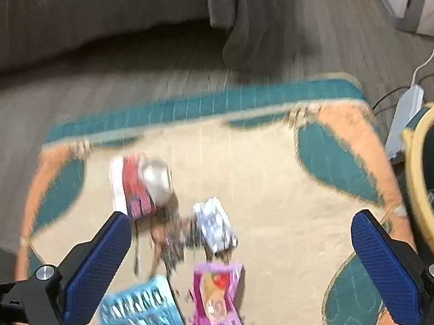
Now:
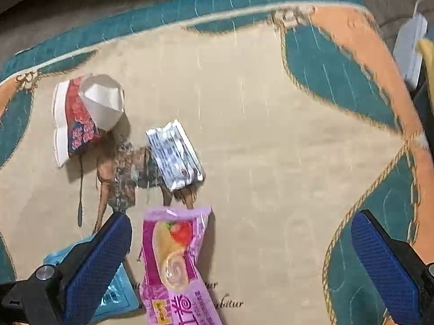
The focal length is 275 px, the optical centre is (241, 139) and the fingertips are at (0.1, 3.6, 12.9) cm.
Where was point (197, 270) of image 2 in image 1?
[233, 306]
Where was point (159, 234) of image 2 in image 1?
[204, 282]
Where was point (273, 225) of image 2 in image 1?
[286, 275]
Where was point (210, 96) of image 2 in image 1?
[240, 181]
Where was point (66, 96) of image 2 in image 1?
[122, 172]
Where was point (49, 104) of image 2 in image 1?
[104, 175]
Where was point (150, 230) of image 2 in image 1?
[199, 279]
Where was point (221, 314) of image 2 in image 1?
out of view
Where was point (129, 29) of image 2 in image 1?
[172, 117]
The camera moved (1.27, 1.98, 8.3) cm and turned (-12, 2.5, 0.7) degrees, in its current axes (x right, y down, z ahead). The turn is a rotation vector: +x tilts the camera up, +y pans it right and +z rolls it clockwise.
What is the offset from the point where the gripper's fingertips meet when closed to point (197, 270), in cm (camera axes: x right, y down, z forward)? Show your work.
Same point in image 1: (233, 306)
Lens distortion: too large to triangulate
Estimated depth ≈ 16.2 cm
Right of the camera ≈ -2.9 cm
Down from the camera ≈ 8.5 cm
From the fingertips = (right, down, depth) - fingertips = (-2.9, 8.5, 16.2) - (0.1, 3.6, 12.9) = (-3.0, 4.9, 3.3) cm
Between the fingers? no
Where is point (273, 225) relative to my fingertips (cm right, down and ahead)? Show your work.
Same point in image 1: (286, 275)
Lens distortion: too large to triangulate
Estimated depth ≈ 18.6 cm
Right of the camera ≈ 2.3 cm
Down from the camera ≈ 6.0 cm
From the fingertips = (right, down, depth) - fingertips = (2.3, 6.0, 18.6) - (0.1, 3.6, 12.9) = (2.2, 2.4, 5.7) cm
Between the fingers? no
